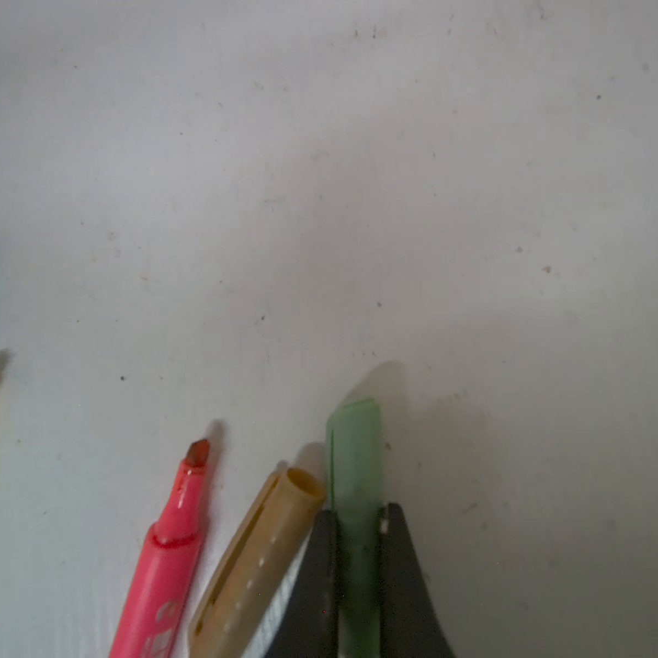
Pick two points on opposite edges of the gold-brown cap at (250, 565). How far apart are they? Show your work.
Real span ≈ 1.7 cm
Edge pixels: (226, 552), (280, 582)
Span in pixels = sqrt((280 - 226)^2 + (582 - 552)^2) = 62 px
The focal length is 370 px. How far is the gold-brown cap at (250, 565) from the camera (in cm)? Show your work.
Depth = focal length * real span / span in pixels = 370 * 1.7 / 62 = 10.1 cm
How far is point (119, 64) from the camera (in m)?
0.130
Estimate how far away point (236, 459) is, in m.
0.109
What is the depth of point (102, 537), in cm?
11.2
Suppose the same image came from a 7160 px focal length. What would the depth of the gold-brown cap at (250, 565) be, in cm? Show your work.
Depth = focal length * real span / span in pixels = 7160 * 1.7 / 62 = 196.3 cm
